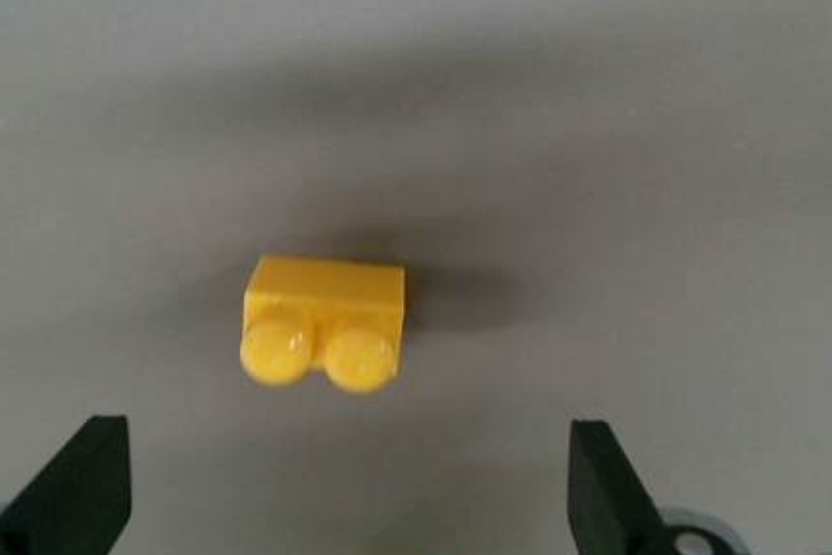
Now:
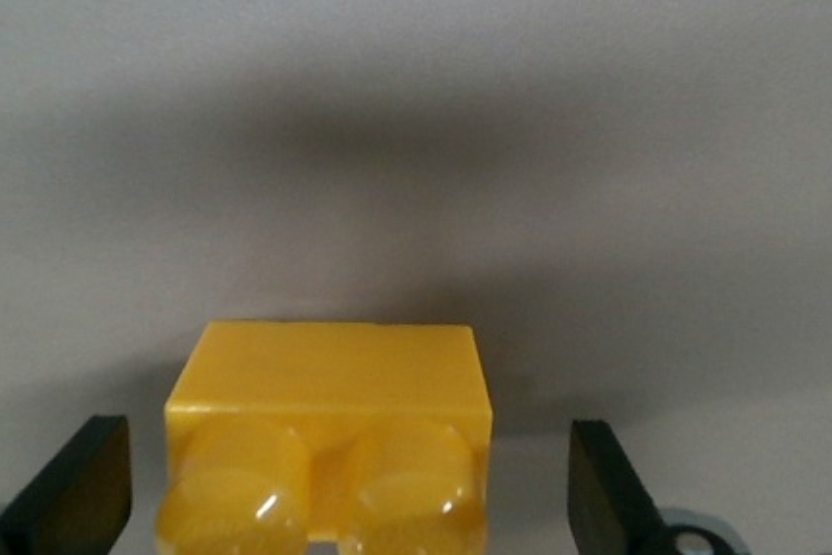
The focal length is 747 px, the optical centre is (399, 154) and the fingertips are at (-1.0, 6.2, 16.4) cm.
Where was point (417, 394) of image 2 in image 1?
[368, 298]
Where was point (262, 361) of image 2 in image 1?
[291, 277]
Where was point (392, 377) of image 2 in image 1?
[357, 289]
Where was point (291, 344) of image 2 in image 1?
[305, 269]
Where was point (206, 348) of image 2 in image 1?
[262, 267]
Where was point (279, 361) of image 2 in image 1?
[299, 277]
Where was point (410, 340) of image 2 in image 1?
[368, 272]
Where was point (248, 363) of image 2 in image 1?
[284, 276]
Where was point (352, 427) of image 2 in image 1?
[335, 311]
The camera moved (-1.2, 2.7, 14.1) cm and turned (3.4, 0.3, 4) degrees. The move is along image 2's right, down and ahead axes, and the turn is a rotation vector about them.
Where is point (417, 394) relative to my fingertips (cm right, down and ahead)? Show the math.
In image 1: (368, 298)
Lens distortion: small
Corrected for the turn = (368, 298) rotated by (-3.4, -0.3, -4) degrees = (375, 347)
Disparity in y = 347 − 394 = -47 px
Pixels from centre = 347 − 154 = 193 px
Depth = (focal length × move down − pixels from centre × move ahead) ÷ disparity = (747 × 2.7 − 193 × 14.1) ÷ (-47) = (2016.9 − 2721.3) ÷ (-47) = -704.4 ÷ (-47) = 15.0 cm
Right of the camera = (x − centre x) × depth ÷ focal length = (417 − 399) × 15.0 ÷ 747 = 0.4 cm
Down from the camera = (y − centre y) × depth ÷ focal length = (394 − 154) × 15.0 ÷ 747 = 4.8 cm
Offset = (right, down, depth) − fingertips = (0.4, 4.8, 15.0) − (-1.0, 6.2, 16.4) = (1.4, -1.4, -1.4) cm
Between the fingers? maybe
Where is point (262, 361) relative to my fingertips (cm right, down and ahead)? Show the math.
In image 1: (291, 277)
Lens distortion: small, but the parallax is too slight for a reliable depth
Depth by eye ≈ 15.8 cm
Right of the camera = (x − centre x) × depth ÷ focal length = (262 − 399) × 15.8 ÷ 747 = -2.9 cm
Down from the camera = (y − centre y) × depth ÷ focal length = (361 − 154) × 15.8 ÷ 747 = 4.4 cm
Offset = (right, down, depth) − fingertips = (-2.9, 4.4, 15.8) − (-1.0, 6.2, 16.4) = (-1.9, -1.8, -0.6) cm
Between the fingers? no
